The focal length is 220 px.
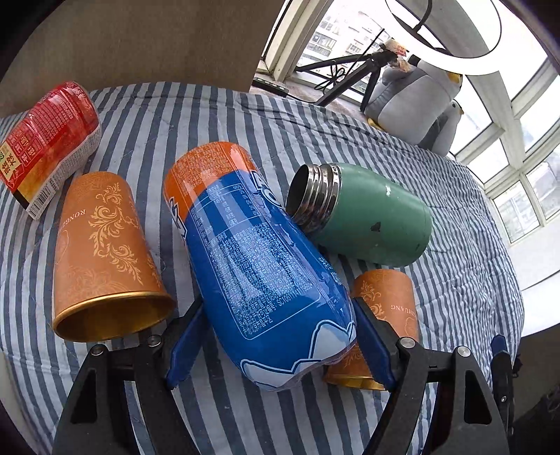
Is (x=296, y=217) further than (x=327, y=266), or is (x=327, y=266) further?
(x=296, y=217)

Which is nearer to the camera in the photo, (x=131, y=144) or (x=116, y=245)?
(x=116, y=245)

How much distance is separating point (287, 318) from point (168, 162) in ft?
0.55

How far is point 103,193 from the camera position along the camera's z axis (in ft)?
0.28

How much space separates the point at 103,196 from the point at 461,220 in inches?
23.80

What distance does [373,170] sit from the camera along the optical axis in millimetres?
286

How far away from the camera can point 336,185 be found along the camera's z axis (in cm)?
14.1

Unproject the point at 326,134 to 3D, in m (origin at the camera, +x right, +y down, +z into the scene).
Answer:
(0.065, -0.150, 0.280)

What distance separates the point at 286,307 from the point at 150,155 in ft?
0.59

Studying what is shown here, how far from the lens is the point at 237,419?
10.4cm

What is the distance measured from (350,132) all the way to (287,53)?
7.81 inches

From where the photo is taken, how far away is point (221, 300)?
0.08 metres

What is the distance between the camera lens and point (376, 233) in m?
0.15

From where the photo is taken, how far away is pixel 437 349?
19.3 centimetres

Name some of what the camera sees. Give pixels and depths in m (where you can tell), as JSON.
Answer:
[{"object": "red cup", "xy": [48, 139]}, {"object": "green steel flask", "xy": [368, 213], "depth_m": 0.142}]

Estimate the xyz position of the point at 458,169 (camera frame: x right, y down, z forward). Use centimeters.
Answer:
(53.9, -21.0, 46.3)

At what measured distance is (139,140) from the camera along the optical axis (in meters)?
0.16
